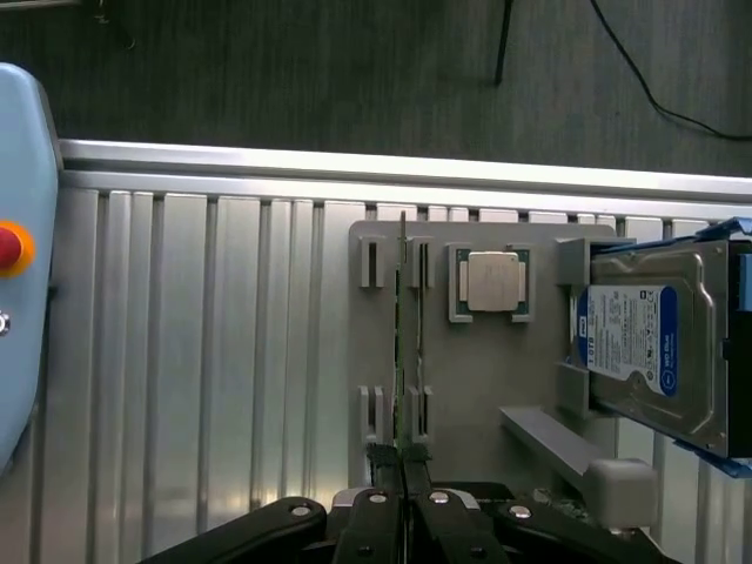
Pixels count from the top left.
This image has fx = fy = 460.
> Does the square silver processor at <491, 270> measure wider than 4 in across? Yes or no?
no
